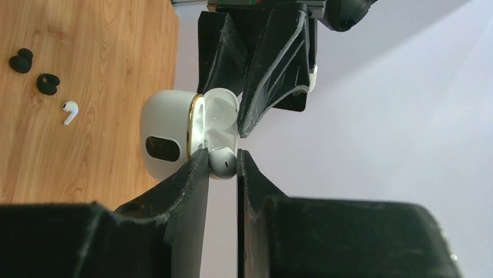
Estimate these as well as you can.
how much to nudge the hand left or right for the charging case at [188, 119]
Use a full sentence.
The off-center distance of the charging case from the gripper centerline is 1.4 centimeters to the left.
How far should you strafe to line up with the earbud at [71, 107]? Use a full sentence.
The lateral move that lines the hand up with the earbud at [71, 107] is 19.9 centimeters to the left.
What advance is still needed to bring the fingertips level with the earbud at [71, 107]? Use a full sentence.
In the pointing direction, the distance still to close between the jaws and the earbud at [71, 107] is 15.8 centimeters.
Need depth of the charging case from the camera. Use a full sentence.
The distance from the camera to the charging case is 12.9 centimeters.
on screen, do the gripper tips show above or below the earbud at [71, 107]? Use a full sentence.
The gripper tips appear below the earbud at [71, 107] in the picture.
